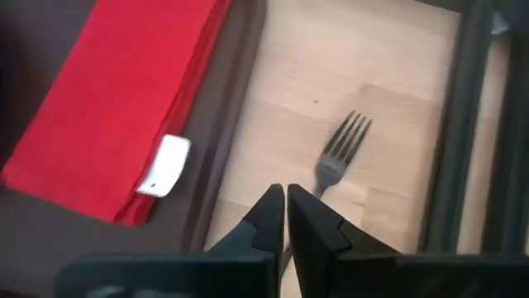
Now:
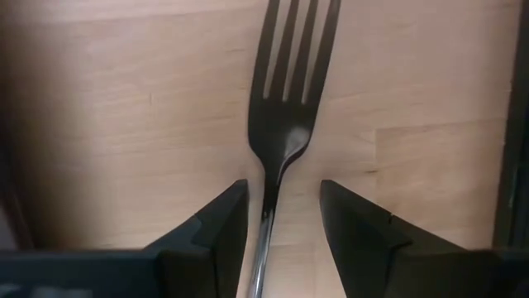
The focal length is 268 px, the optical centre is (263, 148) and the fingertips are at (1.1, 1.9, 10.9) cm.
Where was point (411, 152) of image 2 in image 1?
[381, 203]
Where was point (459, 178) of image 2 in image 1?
[402, 224]
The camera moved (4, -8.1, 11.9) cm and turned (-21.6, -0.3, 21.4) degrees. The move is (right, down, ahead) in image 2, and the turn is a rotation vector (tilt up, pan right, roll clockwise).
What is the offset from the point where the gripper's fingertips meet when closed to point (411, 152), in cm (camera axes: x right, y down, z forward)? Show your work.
Match in image 1: (381, 203)
Lens distortion: small
With the camera's turn undone = (381, 203) rotated by (21.6, 0.3, -21.4) degrees = (379, 54)
Shift in y = 54 − 152 = -98 px
Pixels from centre = 54 − 148 = -94 px
Depth = (focal length × move down − pixels from centre × move ahead) ÷ shift = (268 × (-8.1) − (-94) × 11.9) ÷ (-98) = (-2170.8 − (-1118.6)) ÷ (-98) = -1052.2 ÷ (-98) = 10.7 cm
Right of the camera = (x − centre x) × depth ÷ focal length = (411 − 263) × 10.7 ÷ 268 = 5.9 cm
Down from the camera = (y − centre y) × depth ÷ focal length = (152 − 148) × 10.7 ÷ 268 = 0.2 cm
Offset = (right, down, depth) − fingertips = (5.9, 0.2, 10.7) − (1.1, 1.9, 10.9) = (4.8, -1.7, -0.2) cm
If I closed now, would that point be between the fingertips? maybe
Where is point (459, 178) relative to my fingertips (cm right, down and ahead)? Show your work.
Match in image 1: (402, 224)
Lens distortion: small
With the camera's turn undone = (402, 224) rotated by (21.6, 0.3, -21.4) degrees = (403, 67)
Shift in y = 67 − 178 = -111 px
Pixels from centre = 67 − 148 = -81 px
Depth = (focal length × move down − pixels from centre × move ahead) ÷ shift = (268 × (-8.1) − (-81) × 11.9) ÷ (-111) = (-2170.8 − (-963.9)) ÷ (-111) = -1206.9 ÷ (-111) = 10.9 cm
Right of the camera = (x − centre x) × depth ÷ focal length = (459 − 263) × 10.9 ÷ 268 = 8.0 cm
Down from the camera = (y − centre y) × depth ÷ focal length = (178 − 148) × 10.9 ÷ 268 = 1.2 cm
Offset = (right, down, depth) − fingertips = (8.0, 1.2, 10.9) − (1.1, 1.9, 10.9) = (6.9, -0.7, 0.0) cm
If I closed now, would that point be between the fingertips? no
